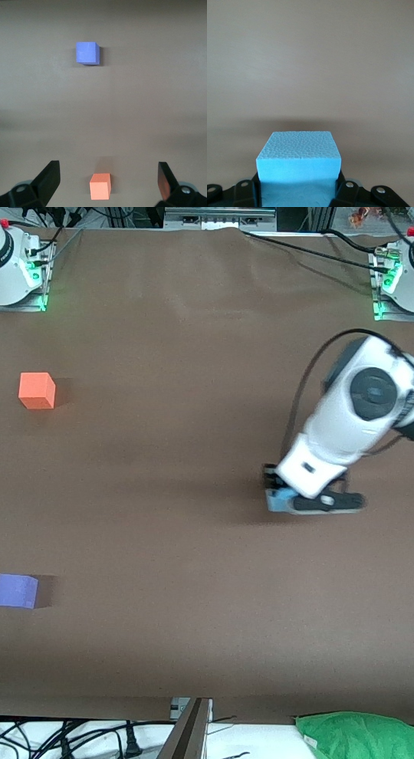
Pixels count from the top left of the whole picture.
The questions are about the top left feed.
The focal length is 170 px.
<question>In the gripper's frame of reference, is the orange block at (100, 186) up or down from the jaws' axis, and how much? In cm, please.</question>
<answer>down by 25.8 cm</answer>
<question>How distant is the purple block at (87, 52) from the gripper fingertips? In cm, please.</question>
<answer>40.6 cm</answer>
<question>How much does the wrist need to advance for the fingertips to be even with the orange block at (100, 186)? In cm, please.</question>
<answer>36.2 cm</answer>
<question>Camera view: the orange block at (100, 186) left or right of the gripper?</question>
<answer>left</answer>
